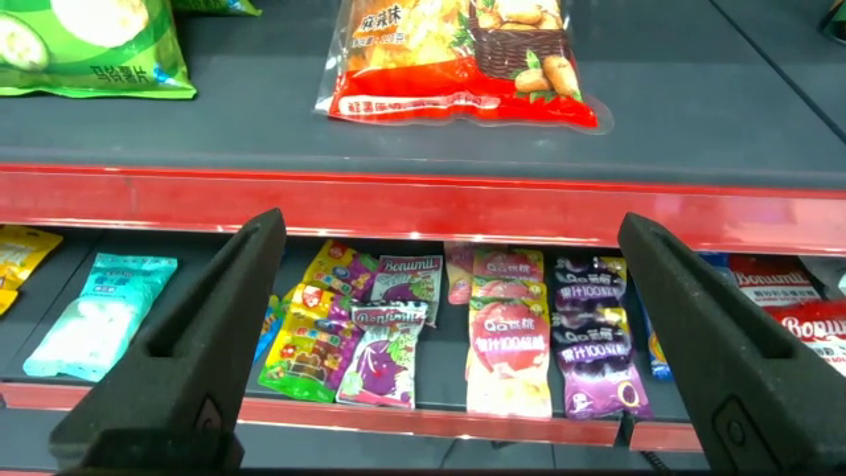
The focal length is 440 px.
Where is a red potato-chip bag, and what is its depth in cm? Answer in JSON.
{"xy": [439, 60], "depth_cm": 27.4}
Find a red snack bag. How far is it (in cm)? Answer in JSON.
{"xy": [771, 277], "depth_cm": 67.7}
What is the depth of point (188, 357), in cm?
7.5
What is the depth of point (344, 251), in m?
0.726
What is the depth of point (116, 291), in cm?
66.0
